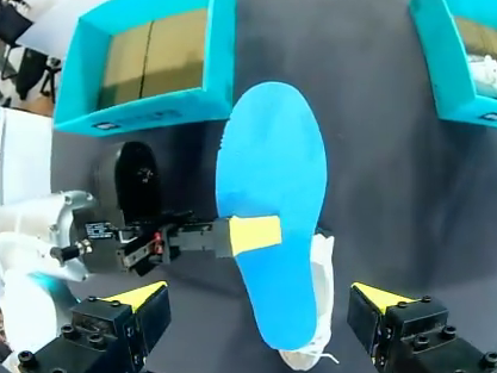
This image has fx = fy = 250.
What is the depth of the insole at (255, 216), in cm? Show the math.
Actual size ≈ 7.7 cm
Edge pixels: (221, 216), (318, 216)
Apparent size = 318 - 221 = 97 px
Depth = focal length × actual size / apparent size = 250 × 7.7 / 97 = 19.8 cm
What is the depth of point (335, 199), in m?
0.434
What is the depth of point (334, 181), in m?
0.433
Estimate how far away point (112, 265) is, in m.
0.177
